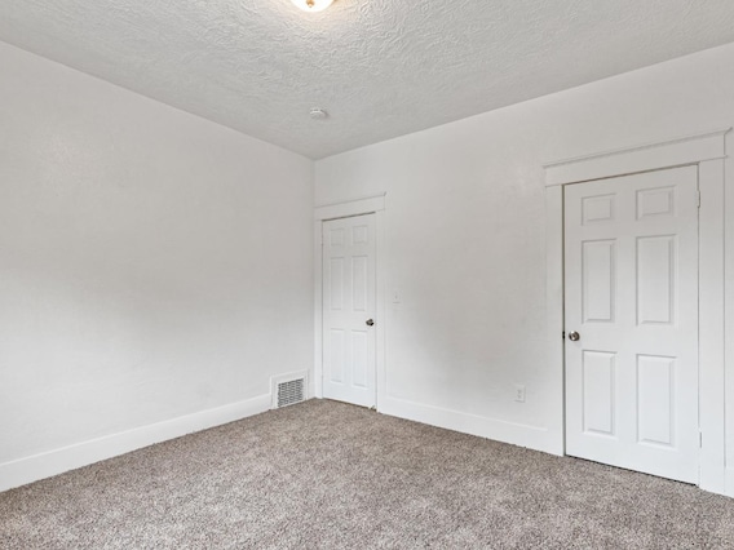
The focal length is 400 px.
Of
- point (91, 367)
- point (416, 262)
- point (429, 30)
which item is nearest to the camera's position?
point (429, 30)

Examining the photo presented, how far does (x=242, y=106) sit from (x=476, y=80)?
180 centimetres

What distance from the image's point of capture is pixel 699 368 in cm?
229

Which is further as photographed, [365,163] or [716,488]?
[365,163]

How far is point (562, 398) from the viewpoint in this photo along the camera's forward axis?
9.15 feet

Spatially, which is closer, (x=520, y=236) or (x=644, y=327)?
(x=644, y=327)

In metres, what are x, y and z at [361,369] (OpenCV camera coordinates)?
(-0.05, 0.96, 4.04)

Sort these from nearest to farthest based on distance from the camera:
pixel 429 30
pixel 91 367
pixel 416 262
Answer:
pixel 429 30
pixel 91 367
pixel 416 262

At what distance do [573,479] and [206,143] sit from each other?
12.3 ft

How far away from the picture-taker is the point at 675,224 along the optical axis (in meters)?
2.38

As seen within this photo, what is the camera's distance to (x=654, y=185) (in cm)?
246

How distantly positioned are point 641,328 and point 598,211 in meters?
0.82

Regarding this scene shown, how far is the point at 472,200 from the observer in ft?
10.7

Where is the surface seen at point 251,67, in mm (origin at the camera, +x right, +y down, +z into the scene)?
(-748, -1349, 2612)

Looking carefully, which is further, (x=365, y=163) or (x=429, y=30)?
(x=365, y=163)

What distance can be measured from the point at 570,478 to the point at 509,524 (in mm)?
723

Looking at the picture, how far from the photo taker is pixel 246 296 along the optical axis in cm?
377

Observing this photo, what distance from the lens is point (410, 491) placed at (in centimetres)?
232

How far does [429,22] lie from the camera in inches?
84.0

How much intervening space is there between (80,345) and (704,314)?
3963 mm

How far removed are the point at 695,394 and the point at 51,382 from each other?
4.01m

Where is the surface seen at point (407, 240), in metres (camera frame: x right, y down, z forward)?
(0.38, -0.32, 3.66)

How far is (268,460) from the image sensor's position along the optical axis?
2.79 meters
